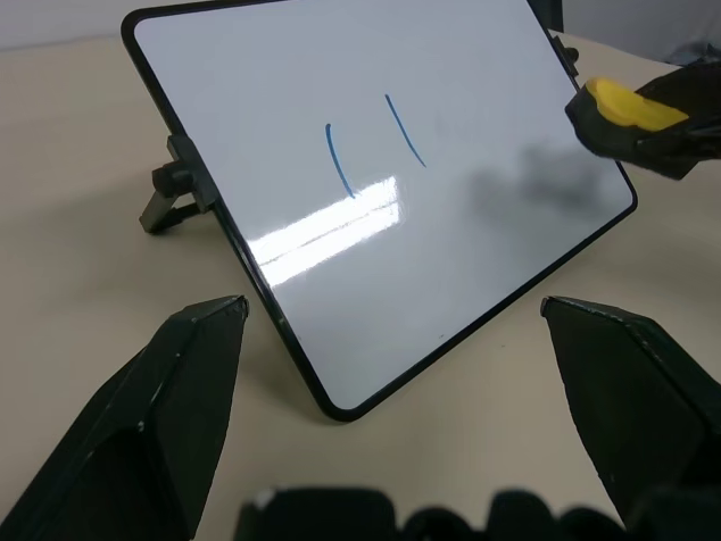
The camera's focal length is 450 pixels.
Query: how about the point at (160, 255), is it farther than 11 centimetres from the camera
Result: yes
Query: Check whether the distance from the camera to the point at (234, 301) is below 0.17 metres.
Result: yes
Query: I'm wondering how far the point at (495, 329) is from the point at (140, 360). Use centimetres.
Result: Around 22.4 centimetres.
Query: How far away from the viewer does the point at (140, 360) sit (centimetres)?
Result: Depth: 6.8 centimetres.
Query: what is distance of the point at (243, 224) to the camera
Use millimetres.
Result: It's 187 millimetres away.
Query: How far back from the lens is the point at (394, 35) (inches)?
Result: About 9.8 inches.
